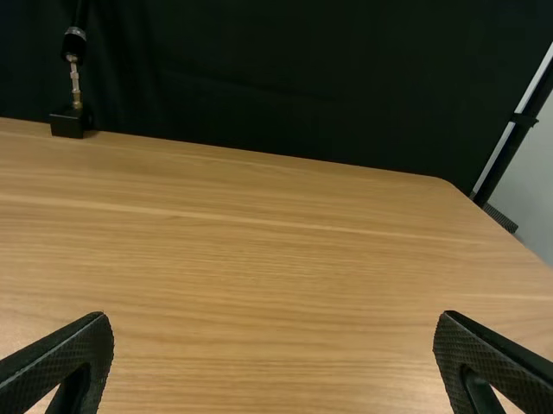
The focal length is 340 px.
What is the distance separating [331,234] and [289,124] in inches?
14.11

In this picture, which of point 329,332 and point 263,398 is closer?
point 263,398

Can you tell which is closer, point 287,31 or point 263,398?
point 263,398

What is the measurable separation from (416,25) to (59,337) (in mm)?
749

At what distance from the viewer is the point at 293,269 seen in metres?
0.360

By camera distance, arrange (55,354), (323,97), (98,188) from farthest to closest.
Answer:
(323,97)
(98,188)
(55,354)

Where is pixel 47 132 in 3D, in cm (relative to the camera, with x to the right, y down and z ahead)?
(-35.8, -12.3, 53.2)

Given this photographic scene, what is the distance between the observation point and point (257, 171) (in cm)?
55.1

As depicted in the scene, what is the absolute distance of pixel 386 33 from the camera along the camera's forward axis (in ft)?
2.086

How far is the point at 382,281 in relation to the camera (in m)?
0.369

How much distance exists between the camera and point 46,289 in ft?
0.913

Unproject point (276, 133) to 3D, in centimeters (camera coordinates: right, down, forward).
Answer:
(1.2, -16.3, 72.5)

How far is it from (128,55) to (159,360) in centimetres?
58.5

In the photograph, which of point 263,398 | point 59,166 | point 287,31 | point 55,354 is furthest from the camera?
point 287,31

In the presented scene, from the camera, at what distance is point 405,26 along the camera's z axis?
632 mm

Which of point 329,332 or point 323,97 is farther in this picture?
point 323,97

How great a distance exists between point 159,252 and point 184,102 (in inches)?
16.87

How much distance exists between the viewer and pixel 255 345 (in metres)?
0.270

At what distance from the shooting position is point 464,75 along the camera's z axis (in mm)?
690

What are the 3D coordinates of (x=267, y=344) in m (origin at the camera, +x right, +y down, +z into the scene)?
(-0.003, 0.111, 0.273)

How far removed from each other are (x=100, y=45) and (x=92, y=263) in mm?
489

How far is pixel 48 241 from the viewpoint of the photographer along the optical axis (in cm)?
32.7

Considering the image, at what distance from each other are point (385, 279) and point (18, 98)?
72.6cm
